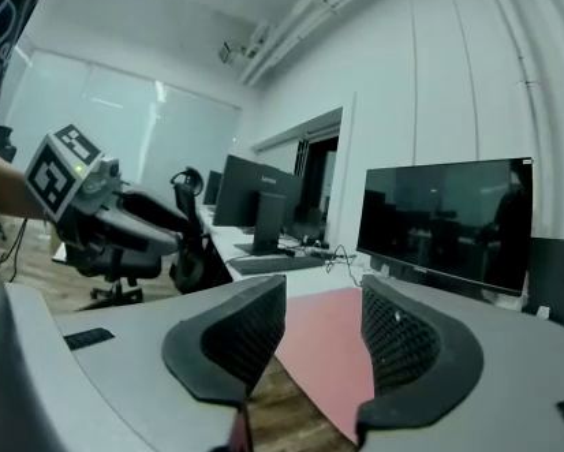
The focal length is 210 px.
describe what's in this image An office seen from between two dark gripper fingers, with desks, monitors, office chairs, a pink surface in front and another gripper device with black-and-white markers on the left.
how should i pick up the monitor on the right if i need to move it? Unplug its cables first, then lift it with both hands by the frame or stand without pressing on the screen.
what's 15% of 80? 15% of 80 is 12.
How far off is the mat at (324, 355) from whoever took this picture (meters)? ~0.38 m
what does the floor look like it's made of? wood or wood-look planks
